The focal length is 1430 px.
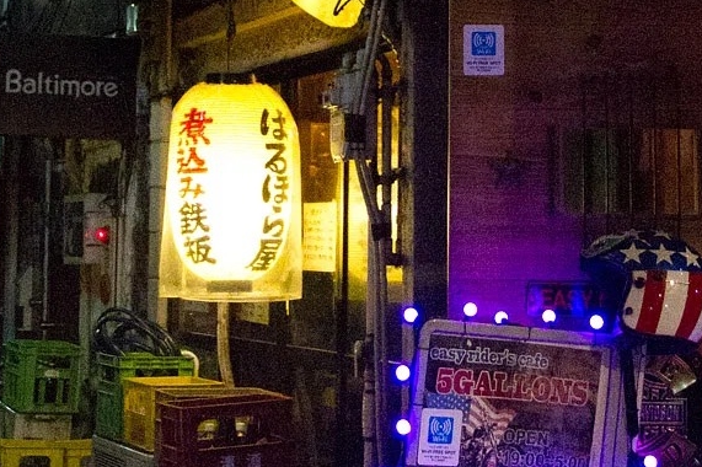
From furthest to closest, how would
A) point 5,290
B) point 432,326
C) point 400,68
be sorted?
point 5,290
point 400,68
point 432,326

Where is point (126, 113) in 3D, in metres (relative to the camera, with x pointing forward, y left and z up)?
(12.56, 1.98, 1.05)

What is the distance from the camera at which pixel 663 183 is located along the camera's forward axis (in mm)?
6044

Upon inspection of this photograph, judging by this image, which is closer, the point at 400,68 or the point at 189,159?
the point at 400,68

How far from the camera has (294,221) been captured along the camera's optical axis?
28.3 ft

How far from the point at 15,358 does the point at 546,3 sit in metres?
7.06

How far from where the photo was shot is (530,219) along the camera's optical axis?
6.03 m

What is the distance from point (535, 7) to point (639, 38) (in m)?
0.48

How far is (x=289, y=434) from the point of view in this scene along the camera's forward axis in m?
8.45

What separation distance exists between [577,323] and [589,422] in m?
0.46

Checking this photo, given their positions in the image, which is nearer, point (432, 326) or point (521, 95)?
point (432, 326)

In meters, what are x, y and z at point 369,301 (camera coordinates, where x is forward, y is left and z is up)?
(7.36, -0.09, -0.35)

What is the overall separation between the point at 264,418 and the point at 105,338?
2.46 meters

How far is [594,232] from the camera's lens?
608 centimetres

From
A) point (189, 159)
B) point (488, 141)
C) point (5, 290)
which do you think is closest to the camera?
point (488, 141)

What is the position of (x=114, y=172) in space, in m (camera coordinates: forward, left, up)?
(14.23, 2.36, 0.60)

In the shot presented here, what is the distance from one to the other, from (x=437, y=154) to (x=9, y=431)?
6338 mm

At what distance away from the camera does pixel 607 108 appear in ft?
20.0

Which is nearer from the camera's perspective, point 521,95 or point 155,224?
point 521,95

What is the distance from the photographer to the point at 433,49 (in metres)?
6.72

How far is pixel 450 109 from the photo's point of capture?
233 inches

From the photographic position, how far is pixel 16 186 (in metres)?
17.4

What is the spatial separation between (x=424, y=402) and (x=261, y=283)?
364 cm
